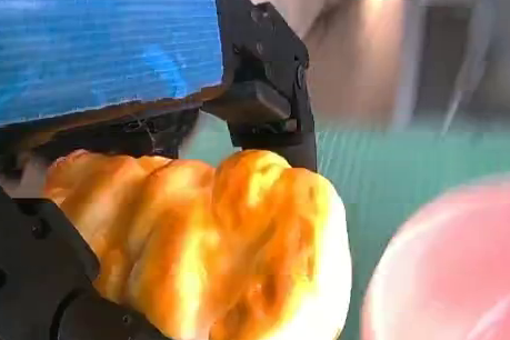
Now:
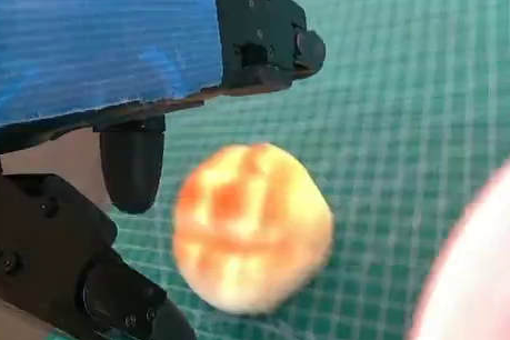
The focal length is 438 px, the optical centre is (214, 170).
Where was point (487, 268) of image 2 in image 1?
[400, 259]
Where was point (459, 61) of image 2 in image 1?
[378, 194]
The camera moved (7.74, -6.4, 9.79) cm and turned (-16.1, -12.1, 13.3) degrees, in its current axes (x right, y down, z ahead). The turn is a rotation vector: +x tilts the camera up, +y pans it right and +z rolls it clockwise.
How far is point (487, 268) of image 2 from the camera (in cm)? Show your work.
In image 1: (400, 259)
Lens distortion: small
With the camera's turn undone = (400, 259) rotated by (16.1, 12.1, -13.3) degrees = (524, 76)
Shift in y = 76 - 268 = -192 px
Pixels from centre = 76 - 170 = -94 px
Depth = (focal length * move down - pixels from centre * move ahead) / shift = (438 * (-6.4) - (-94) * 9.79) / (-192) = (-2803.2 - (-920.26)) / (-192) = -1882.94 / (-192) = 9.8 cm
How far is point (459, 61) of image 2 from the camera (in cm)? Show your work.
In image 1: (378, 194)
Lens distortion: small
With the camera's turn undone = (378, 194) rotated by (16.1, 12.1, -13.3) degrees = (489, 8)
Shift in y = 8 - 61 = -53 px
Pixels from centre = 8 - 170 = -162 px
Depth = (focal length * move down - pixels from centre * move ahead) / shift = (438 * (-6.4) - (-162) * 9.79) / (-53) = (-2803.2 - (-1585.98)) / (-53) = -1217.22 / (-53) = 23.0 cm
